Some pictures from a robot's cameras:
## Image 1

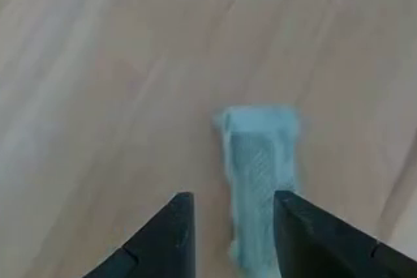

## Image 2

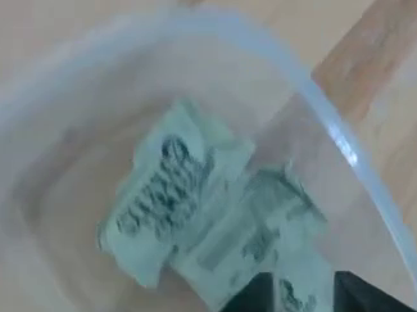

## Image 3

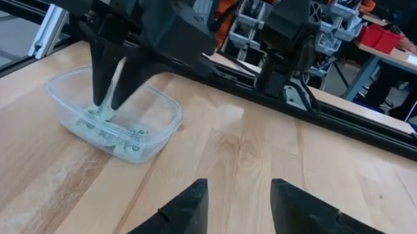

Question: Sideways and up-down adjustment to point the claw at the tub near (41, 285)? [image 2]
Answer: The offset is 7.6 centimeters left and 0.8 centimeters down.

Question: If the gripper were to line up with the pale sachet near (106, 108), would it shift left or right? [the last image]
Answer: I'm going with left.

